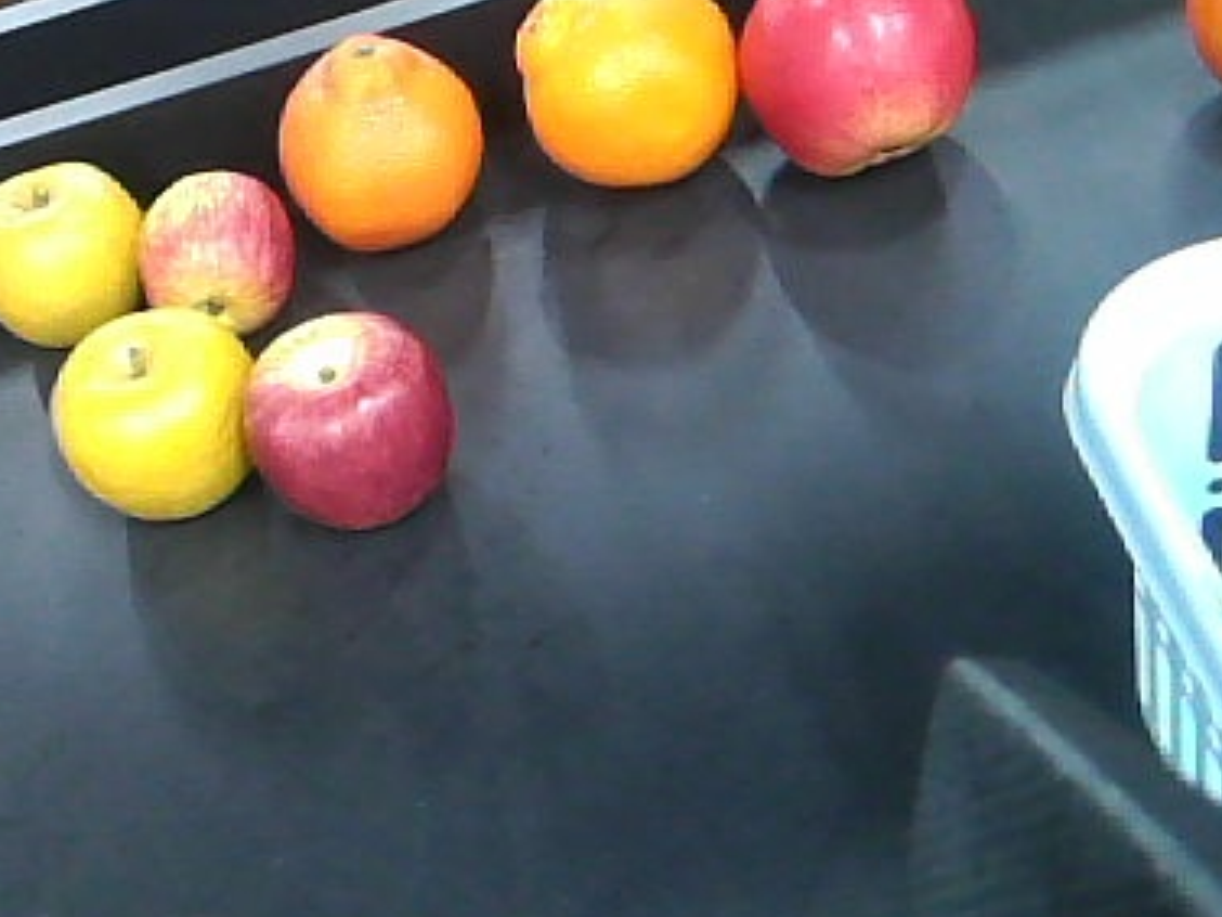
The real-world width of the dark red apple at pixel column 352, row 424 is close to 8 centimeters.
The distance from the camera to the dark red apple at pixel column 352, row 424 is 57 centimeters.
